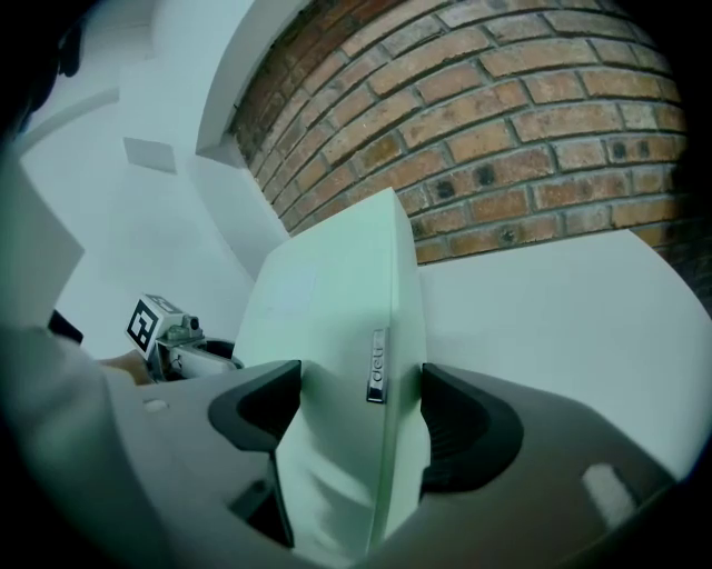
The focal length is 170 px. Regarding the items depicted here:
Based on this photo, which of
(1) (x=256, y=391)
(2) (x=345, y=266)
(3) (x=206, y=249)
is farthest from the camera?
(3) (x=206, y=249)

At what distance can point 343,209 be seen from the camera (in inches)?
15.92

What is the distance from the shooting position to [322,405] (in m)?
0.078

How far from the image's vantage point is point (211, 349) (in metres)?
0.200

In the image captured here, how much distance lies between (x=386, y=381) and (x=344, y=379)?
23 millimetres

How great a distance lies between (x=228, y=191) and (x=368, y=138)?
1.561ft

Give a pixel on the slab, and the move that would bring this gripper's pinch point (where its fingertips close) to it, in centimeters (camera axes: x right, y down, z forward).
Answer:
[333,299], offset (-0.9, -4.2, -0.3)

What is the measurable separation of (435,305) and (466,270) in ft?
0.325

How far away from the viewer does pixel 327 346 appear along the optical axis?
0.306 ft

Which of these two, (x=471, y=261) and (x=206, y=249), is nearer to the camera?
(x=471, y=261)

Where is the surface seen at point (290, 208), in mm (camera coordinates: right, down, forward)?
(-217, -235, 489)

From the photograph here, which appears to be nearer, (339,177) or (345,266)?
(345,266)

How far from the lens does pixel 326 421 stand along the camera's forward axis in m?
0.071

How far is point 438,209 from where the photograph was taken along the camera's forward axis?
297 mm

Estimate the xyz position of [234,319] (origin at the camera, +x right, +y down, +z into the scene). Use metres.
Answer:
(-0.419, 0.127, 0.482)

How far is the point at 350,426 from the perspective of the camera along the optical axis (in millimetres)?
65

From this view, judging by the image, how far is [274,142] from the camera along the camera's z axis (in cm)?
36.7

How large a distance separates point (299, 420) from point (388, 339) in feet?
0.240
